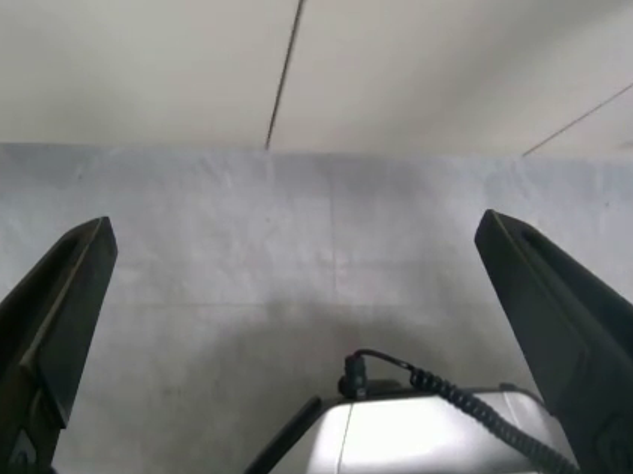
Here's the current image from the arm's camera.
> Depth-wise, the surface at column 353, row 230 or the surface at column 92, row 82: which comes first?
The surface at column 92, row 82
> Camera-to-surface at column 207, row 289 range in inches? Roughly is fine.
30 in
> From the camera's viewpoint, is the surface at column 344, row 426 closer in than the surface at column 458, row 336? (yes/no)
Yes
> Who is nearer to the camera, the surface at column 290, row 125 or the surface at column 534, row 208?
The surface at column 290, row 125
